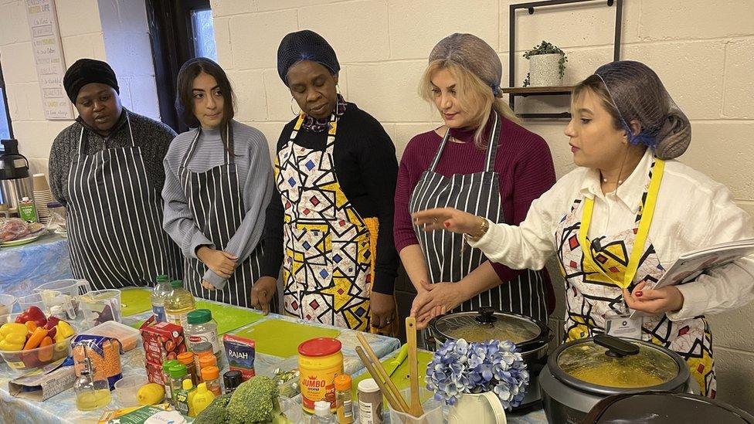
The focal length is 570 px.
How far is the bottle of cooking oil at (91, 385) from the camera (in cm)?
135.4
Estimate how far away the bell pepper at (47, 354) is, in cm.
153.8
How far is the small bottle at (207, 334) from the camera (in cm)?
143.0
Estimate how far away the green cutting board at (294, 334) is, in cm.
167.7
